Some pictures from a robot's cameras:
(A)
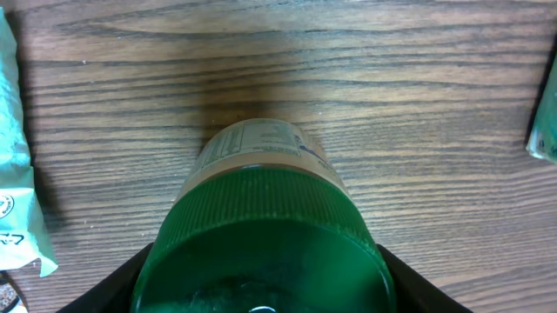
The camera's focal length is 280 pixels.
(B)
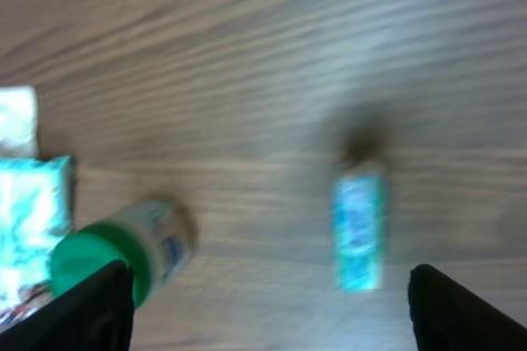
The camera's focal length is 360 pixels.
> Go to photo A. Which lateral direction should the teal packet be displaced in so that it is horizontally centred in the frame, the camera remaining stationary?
right
